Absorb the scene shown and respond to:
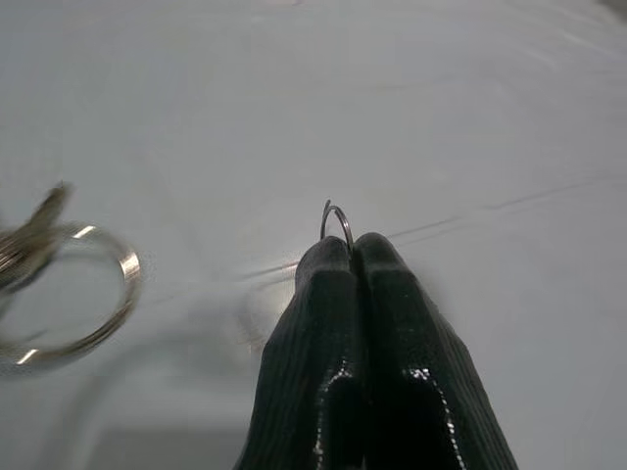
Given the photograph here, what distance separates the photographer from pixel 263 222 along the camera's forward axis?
0.463 feet

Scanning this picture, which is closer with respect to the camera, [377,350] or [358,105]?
[377,350]

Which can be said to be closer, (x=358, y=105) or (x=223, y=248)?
(x=223, y=248)

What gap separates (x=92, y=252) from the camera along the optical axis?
12.5 cm

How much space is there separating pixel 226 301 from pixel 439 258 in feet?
0.25

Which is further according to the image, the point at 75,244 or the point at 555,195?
the point at 555,195

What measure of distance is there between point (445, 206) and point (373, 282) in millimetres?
100

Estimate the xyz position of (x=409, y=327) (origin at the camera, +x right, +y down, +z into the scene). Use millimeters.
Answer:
(15, 16, 63)

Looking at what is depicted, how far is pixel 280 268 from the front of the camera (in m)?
0.13

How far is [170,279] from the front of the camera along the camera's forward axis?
12.4cm

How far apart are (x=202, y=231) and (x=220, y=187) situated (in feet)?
0.07

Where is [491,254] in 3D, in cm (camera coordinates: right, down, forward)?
(6.7, 1.0, 15.1)

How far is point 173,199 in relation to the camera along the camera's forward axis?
5.58 inches

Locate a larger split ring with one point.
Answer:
(73, 295)

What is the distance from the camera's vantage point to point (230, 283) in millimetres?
126

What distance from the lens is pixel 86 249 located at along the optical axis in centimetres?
12.5

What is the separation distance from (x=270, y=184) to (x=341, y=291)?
9.3 cm

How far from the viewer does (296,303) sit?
6.8cm
